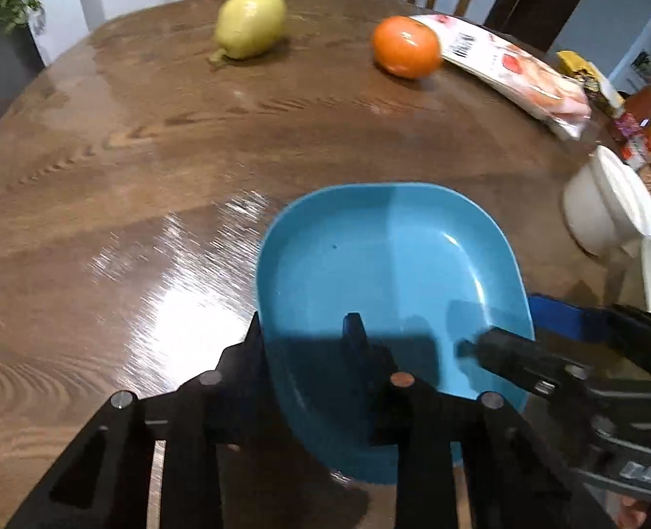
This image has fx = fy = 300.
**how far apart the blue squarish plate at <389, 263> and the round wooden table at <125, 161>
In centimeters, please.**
17cm

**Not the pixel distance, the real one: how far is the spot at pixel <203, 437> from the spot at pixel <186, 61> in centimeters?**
26cm

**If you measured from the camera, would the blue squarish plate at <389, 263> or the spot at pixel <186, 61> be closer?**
The blue squarish plate at <389, 263>

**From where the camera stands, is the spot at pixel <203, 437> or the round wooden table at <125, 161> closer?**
The spot at pixel <203, 437>

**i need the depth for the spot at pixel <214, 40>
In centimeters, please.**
20cm

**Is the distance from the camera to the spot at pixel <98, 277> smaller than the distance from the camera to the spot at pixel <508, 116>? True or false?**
True

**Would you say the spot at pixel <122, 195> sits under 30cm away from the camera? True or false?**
True

